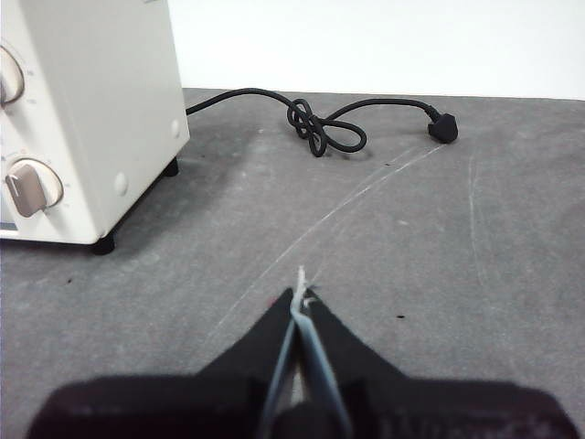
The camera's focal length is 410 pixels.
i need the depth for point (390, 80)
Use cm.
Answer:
It's about 69.8 cm away.
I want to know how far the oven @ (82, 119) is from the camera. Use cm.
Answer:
Depth: 27.7 cm.
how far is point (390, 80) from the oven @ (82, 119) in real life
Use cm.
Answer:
About 54.3 cm, straight-line.
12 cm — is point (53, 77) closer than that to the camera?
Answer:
no
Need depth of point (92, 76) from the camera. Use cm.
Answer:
28.3 cm from the camera.
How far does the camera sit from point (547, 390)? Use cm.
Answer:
Looks like 23.7 cm.
